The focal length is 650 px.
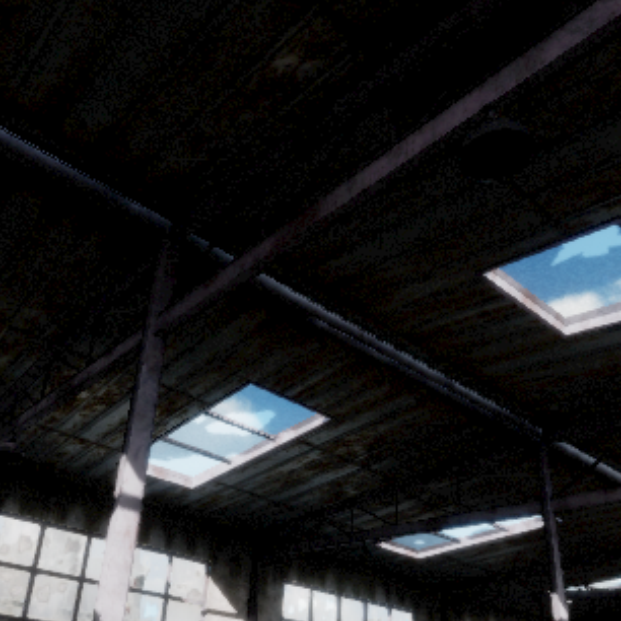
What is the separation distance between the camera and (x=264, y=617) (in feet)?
51.8

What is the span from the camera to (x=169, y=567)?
14533mm

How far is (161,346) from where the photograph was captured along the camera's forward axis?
6852mm

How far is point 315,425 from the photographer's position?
38.8 feet

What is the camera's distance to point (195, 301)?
6392 millimetres

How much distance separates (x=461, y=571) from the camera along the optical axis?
65.0 feet

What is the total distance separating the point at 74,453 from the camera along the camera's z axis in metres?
12.5

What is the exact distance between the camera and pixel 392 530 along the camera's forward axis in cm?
1351

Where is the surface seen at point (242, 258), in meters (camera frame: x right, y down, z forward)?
(-0.66, -0.43, 6.02)

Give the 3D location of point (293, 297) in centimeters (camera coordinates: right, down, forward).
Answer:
(-28, -11, 872)

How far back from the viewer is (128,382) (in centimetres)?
1041

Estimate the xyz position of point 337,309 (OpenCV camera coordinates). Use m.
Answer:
(0.32, 0.06, 9.06)
